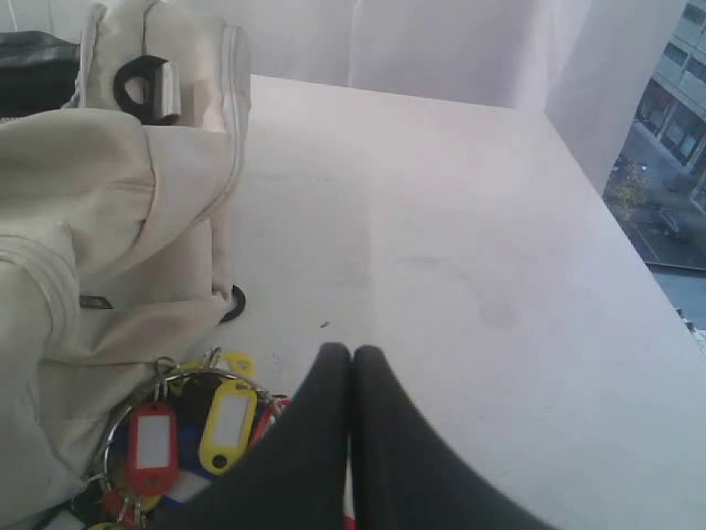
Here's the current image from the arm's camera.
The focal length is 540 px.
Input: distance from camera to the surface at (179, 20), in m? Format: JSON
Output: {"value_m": 0.321}
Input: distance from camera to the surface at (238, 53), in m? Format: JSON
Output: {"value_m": 0.327}
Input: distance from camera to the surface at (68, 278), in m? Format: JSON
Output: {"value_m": 0.197}
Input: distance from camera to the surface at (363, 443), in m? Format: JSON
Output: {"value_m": 0.084}
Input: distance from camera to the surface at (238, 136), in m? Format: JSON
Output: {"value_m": 0.281}
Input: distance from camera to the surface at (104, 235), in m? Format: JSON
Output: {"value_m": 0.213}
